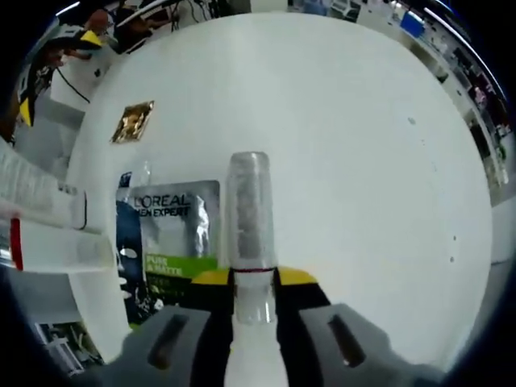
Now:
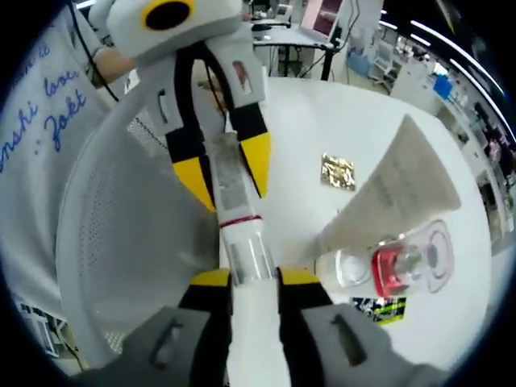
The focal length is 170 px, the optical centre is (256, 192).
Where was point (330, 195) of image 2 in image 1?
[113, 155]
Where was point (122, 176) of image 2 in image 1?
out of view
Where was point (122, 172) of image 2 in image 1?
out of view
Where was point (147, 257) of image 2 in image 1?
out of view
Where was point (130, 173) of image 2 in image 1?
out of view
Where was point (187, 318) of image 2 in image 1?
on the gripper
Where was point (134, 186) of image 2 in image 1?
out of view
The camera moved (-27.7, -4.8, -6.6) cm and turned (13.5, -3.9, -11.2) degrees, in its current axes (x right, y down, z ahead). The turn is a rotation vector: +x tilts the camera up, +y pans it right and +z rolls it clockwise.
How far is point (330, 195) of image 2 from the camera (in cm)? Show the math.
In image 1: (113, 155)
Lens distortion: too large to triangulate
Depth by eye ≈ 24.5 cm
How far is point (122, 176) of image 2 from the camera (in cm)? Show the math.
In image 1: out of view, so can't triangulate
Depth by eye ≈ 14.3 cm
